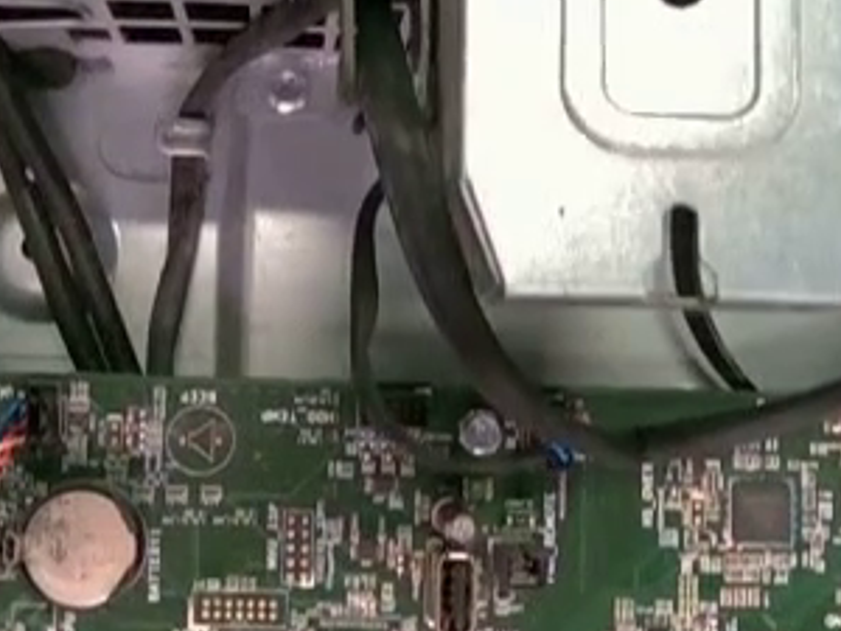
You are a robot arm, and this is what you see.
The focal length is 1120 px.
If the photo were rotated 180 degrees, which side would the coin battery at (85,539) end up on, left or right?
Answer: Right.
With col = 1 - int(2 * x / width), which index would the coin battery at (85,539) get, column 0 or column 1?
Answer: Column 1.
